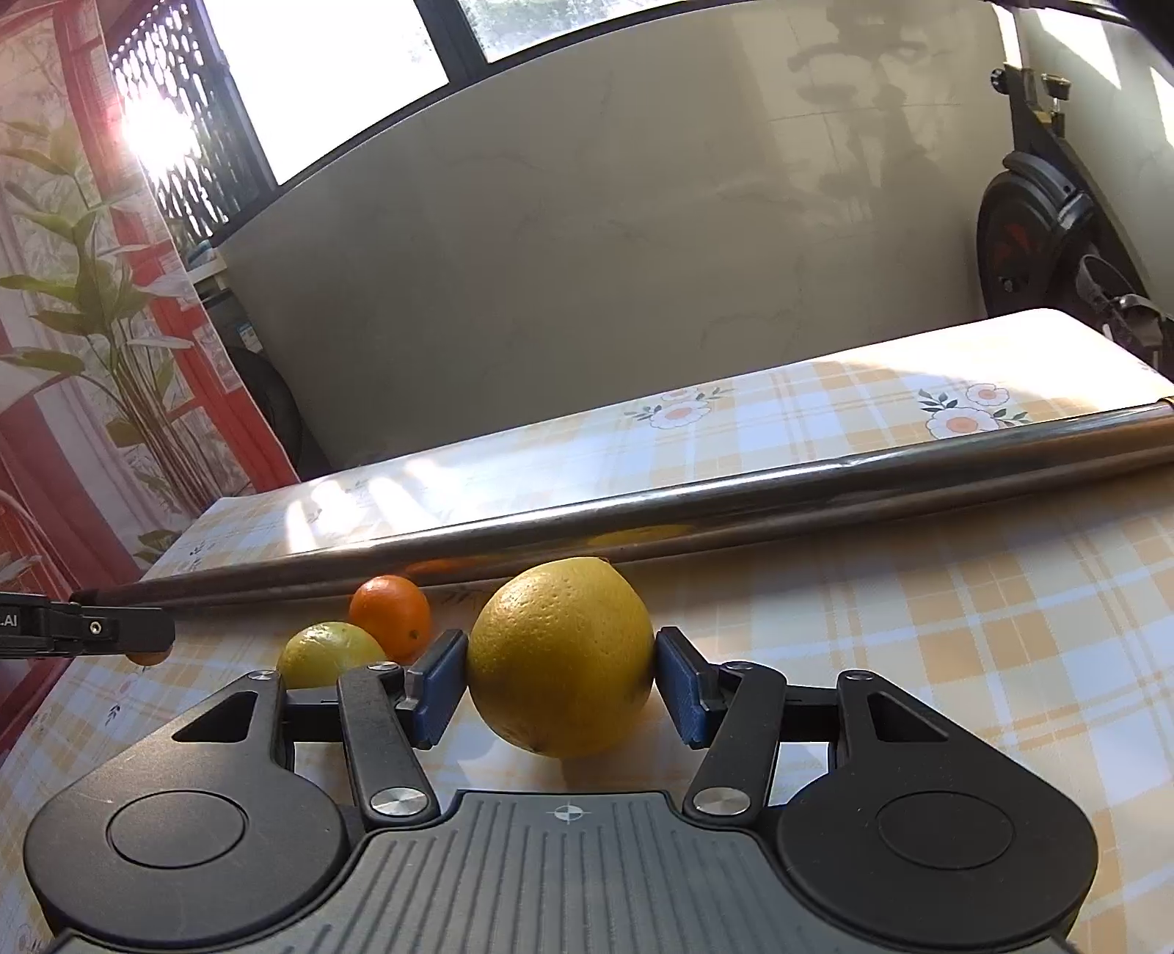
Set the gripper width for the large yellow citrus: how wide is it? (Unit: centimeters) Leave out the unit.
4.5
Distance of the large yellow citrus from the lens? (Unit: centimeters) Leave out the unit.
11.7
